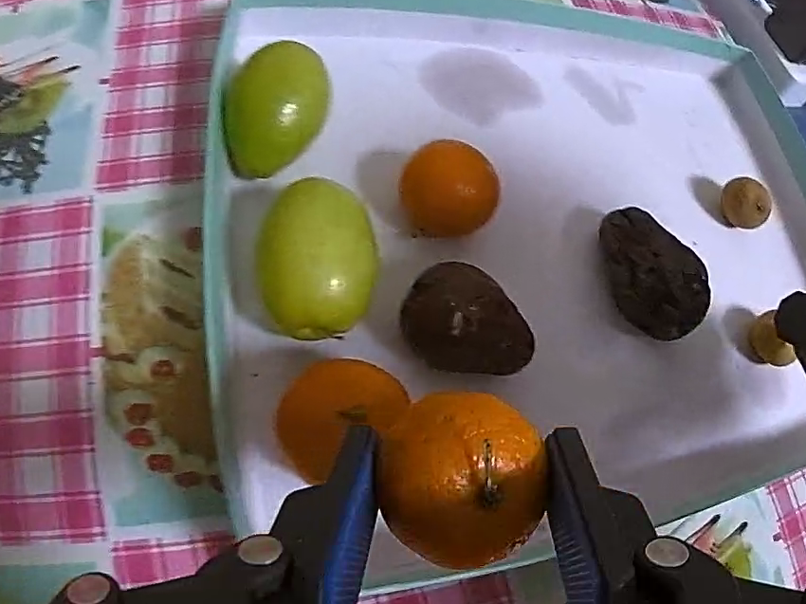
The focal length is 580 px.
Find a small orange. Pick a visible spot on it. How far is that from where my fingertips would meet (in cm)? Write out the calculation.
Where the fingertips would meet: at (454, 439), depth ≈ 13.1 cm
Small orange: at (448, 187), depth ≈ 19.3 cm
Ahead = object depth - fingertip depth = 19.3 - 13.1 = 6.2 cm
Right of the fingertips ≈ -0.2 cm
Down from the fingertips ≈ -6.8 cm
Distance = sqrt(ahead^2 + right^2 + down^2) = sqrt(6.2^2 + (-0.2)^2 + (-6.8)^2) = 9.2 cm
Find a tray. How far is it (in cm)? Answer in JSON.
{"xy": [595, 114], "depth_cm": 27.1}
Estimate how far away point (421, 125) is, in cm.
23.6
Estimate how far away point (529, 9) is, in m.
0.259
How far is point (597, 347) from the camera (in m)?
0.214
